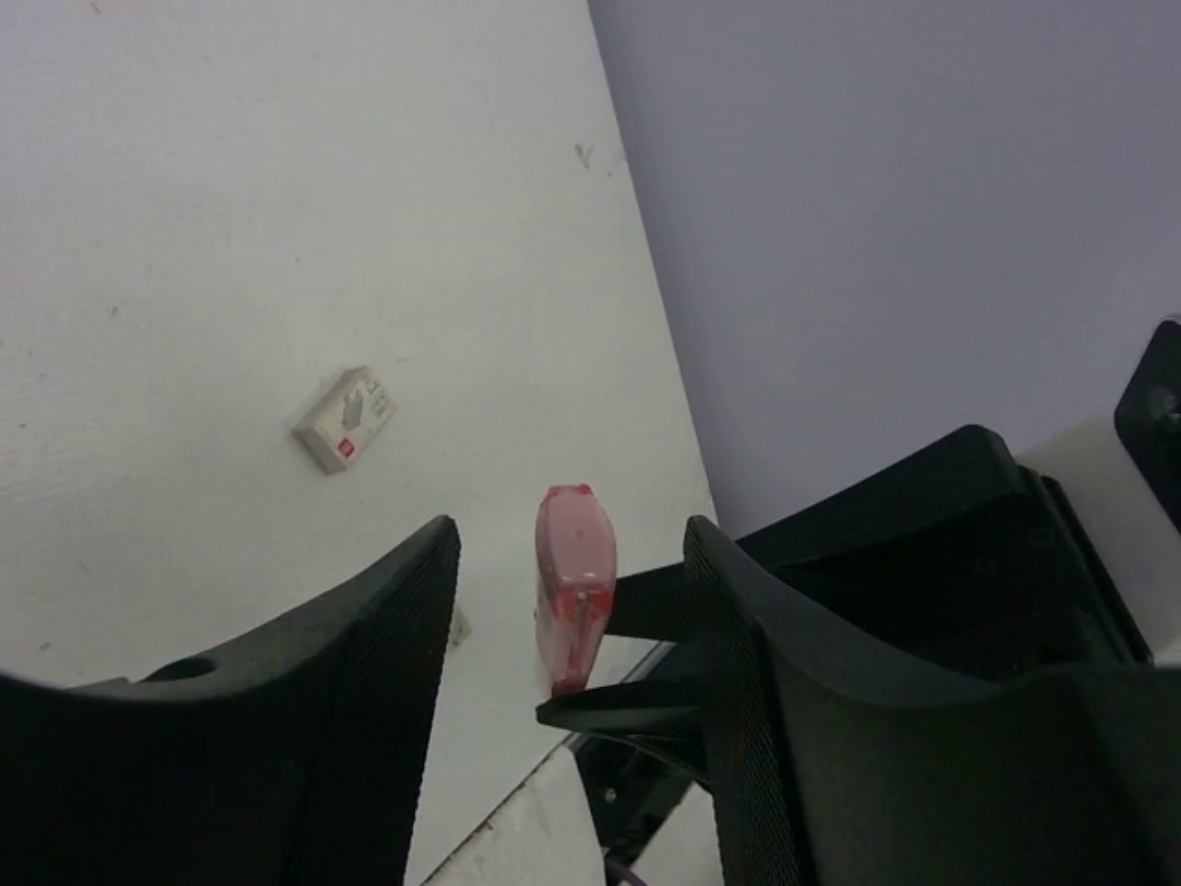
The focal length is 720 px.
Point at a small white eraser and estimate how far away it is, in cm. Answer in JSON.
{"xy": [355, 410], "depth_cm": 37.3}
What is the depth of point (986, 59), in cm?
63.2
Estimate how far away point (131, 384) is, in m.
0.296
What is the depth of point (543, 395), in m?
0.548
